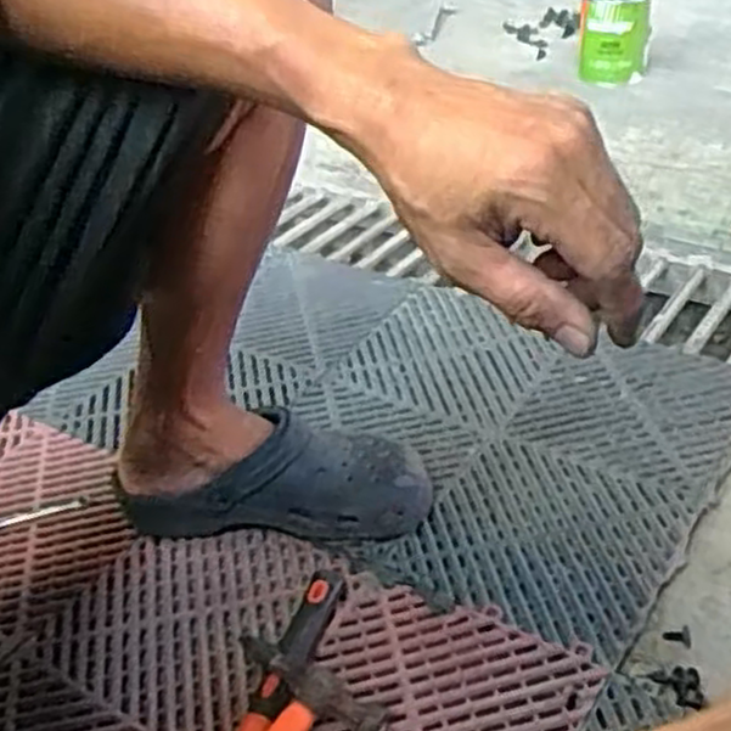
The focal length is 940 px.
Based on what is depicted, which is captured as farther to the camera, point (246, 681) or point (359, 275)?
point (359, 275)

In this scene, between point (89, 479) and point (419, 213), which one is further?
point (89, 479)

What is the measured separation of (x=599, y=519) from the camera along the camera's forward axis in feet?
2.557

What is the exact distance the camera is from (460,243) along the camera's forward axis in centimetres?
39.0

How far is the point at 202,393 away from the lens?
2.361 feet

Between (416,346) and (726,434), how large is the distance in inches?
12.96

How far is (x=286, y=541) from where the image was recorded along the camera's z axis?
79.8cm

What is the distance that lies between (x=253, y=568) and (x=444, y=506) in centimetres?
17.0

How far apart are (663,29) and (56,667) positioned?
157.8cm

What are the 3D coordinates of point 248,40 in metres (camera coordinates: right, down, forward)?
(-0.051, -0.142, 0.416)

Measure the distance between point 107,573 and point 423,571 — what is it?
266 millimetres

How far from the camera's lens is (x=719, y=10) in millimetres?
1819

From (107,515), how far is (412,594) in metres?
0.294

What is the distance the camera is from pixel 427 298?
1.074m

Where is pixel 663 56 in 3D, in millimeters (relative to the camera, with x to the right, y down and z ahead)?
(524, -543, 1650)

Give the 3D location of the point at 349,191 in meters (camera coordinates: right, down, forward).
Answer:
(-0.023, -0.260, 1.414)

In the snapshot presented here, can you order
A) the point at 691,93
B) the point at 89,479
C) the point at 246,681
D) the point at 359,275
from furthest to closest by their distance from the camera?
the point at 691,93
the point at 359,275
the point at 89,479
the point at 246,681

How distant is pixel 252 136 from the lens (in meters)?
0.559

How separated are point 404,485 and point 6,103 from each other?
16.80 inches

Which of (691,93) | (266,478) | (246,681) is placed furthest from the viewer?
(691,93)

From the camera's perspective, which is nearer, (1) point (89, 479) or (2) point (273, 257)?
(1) point (89, 479)

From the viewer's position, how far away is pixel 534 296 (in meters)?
0.386

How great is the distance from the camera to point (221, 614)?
74.0cm
